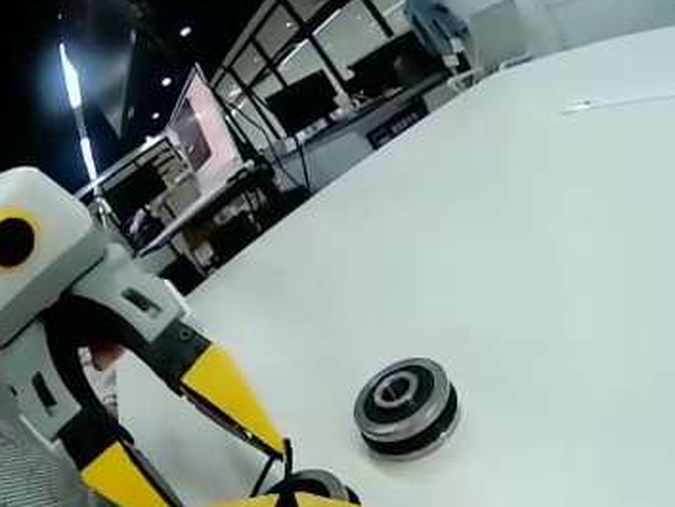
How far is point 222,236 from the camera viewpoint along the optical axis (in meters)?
3.100

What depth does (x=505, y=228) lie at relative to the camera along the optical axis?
0.888 feet

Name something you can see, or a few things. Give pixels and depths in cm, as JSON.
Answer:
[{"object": "wheel", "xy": [408, 406], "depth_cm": 15.0}]

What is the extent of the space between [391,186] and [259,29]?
432.9 centimetres

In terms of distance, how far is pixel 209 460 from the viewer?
0.691 feet

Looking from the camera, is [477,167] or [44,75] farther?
[44,75]

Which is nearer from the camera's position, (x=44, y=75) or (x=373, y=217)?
(x=373, y=217)

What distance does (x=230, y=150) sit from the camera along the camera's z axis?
78.9 cm

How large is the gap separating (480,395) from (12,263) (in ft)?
0.681

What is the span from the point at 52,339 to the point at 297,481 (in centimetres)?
12.9

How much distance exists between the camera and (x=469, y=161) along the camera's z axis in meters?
0.450

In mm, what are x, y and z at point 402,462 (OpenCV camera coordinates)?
(29, 82, 147)

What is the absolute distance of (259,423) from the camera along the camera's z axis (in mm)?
136

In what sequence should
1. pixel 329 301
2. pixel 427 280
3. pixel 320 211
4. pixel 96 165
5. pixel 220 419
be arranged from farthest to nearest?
pixel 96 165 → pixel 320 211 → pixel 329 301 → pixel 427 280 → pixel 220 419

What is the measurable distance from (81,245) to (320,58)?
419.6cm

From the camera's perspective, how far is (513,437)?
0.423 feet

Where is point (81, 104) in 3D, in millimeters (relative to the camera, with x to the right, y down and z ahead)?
(-2291, -1486, 3046)

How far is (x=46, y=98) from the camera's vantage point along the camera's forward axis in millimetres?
2725
